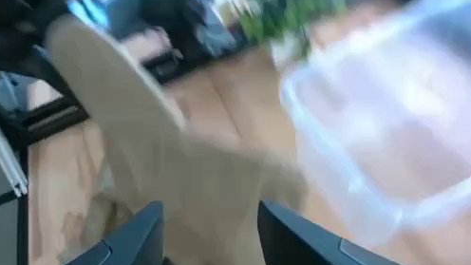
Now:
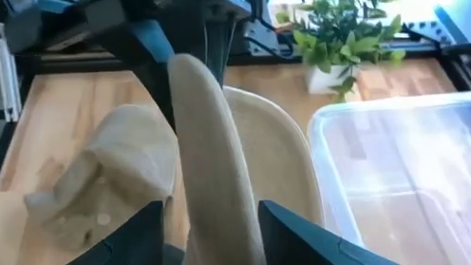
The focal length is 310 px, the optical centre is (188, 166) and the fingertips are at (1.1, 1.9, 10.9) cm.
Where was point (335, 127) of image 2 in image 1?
[308, 84]
